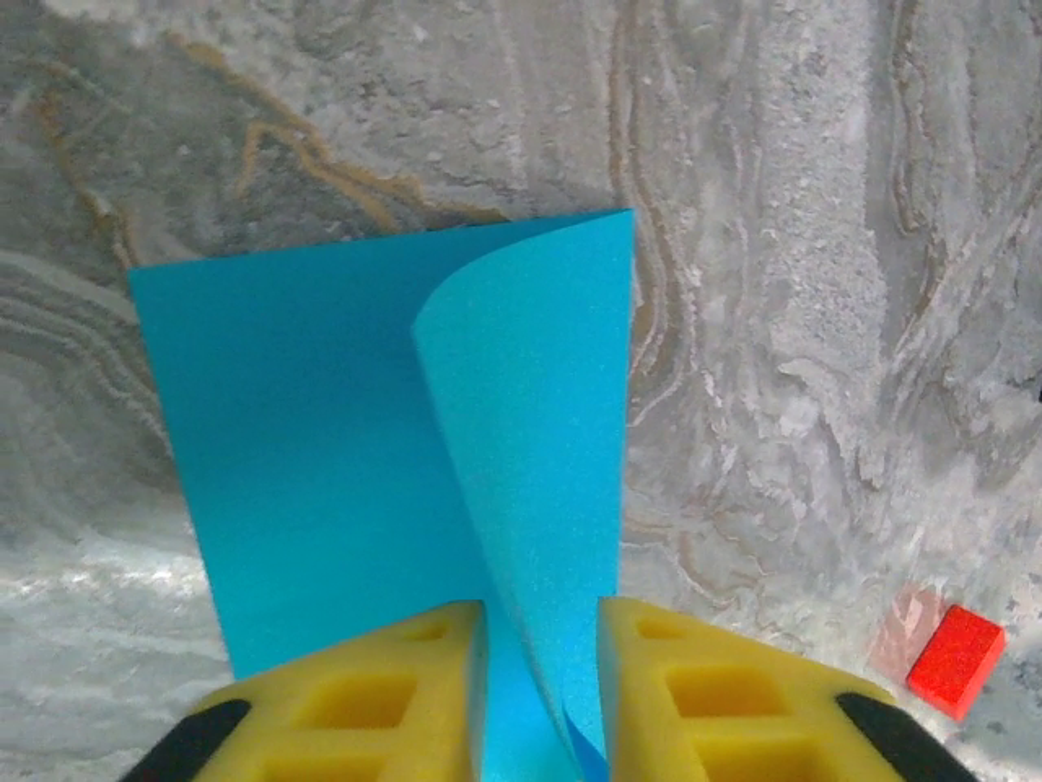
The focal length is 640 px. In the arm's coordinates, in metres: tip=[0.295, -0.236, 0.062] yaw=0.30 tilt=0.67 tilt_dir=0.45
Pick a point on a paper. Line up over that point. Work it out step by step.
Paper: pixel (396, 411)
Spot straight below the gripper: (406, 516)
Gap right in the picture ≈ 0.000 m
Gap up in the picture ≈ 0.022 m
Picture right, in the arm's axes = (cos(yaw), sin(yaw)) = (cos(0.30), sin(0.30)) = (0.955, 0.296)
Picture up, in the arm's axes = (-sin(yaw), cos(yaw)) = (-0.296, 0.955)
Move = gap right × picture right + gap up × picture up = 0.000 × (0.955, 0.296) + 0.022 × (-0.296, 0.955) = (-0.007, 0.021) m
New position = tip + move = (0.295, -0.236) + (-0.007, 0.021) = (0.288, -0.215) m
Distance to move = √((-0.007)² + 0.021²) = 0.022 m
Lined up before moving (within 0.02 m)? 0.022 ≥ 0.02, so no
